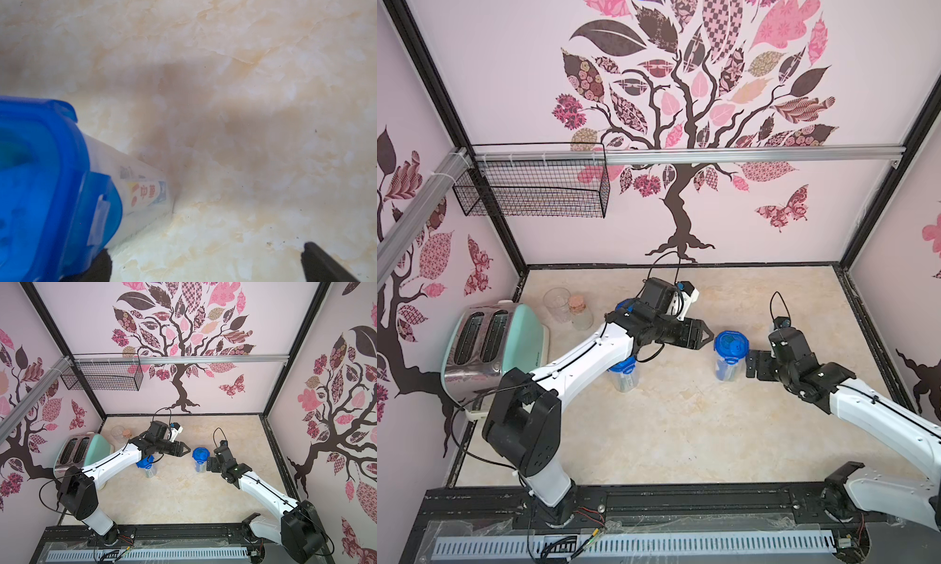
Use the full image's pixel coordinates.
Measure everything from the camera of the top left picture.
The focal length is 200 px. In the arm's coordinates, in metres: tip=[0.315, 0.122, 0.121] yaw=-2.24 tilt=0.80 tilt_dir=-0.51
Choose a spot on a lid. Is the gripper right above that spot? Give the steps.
Lid: pixel (3, 206)
Going straight down, the gripper lands at: (225, 235)
Error right in the image: about -0.080 m
Error up in the image: about 0.020 m
Image right, in the arm's axes = (cos(yaw), sin(yaw)) = (cos(-2.24), sin(-2.24)) = (-0.620, -0.784)
Image up, in the arm's axes = (-sin(yaw), cos(yaw)) = (0.784, -0.620)
Move = error right * image right + error up * image up = -0.080 * (-0.620, -0.784) + 0.020 * (0.784, -0.620) = (0.065, 0.050) m
Target = tip + move = (0.315, 0.122) + (0.065, 0.050) = (0.380, 0.172) m
Distance to move = sqrt(0.065^2 + 0.050^2) = 0.082 m
Lined up (within 0.02 m)? 0.082 >= 0.02, so no
